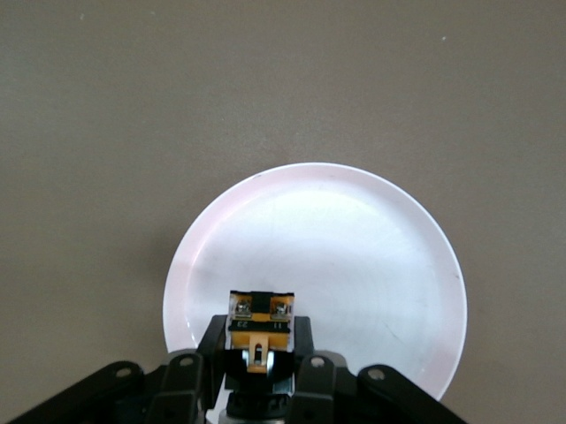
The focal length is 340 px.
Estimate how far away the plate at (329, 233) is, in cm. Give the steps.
Physical size ≈ 17.5 cm
Opposite edges: (180, 244), (465, 295)
Apparent size = sqrt((465 - 180)^2 + (295 - 244)^2) = 290 px
Distance = focal length * physical size / apparent size = 340 * 17.5 / 290 = 20.5 cm
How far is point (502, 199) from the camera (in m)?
0.22
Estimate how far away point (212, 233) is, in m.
0.21
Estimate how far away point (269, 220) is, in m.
0.21
